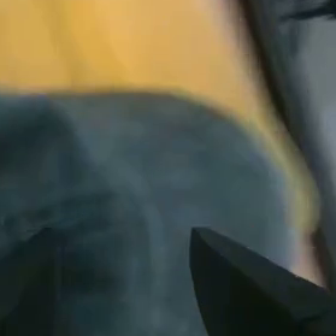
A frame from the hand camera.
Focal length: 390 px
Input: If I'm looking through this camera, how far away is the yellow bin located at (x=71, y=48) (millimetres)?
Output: 222 mm
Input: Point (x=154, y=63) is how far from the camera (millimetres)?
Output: 252 mm
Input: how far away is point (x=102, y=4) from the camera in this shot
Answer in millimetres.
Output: 235 mm
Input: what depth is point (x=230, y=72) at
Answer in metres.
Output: 0.286 m
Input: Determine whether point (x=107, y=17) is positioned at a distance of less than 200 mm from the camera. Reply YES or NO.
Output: NO
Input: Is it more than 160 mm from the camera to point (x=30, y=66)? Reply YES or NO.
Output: YES
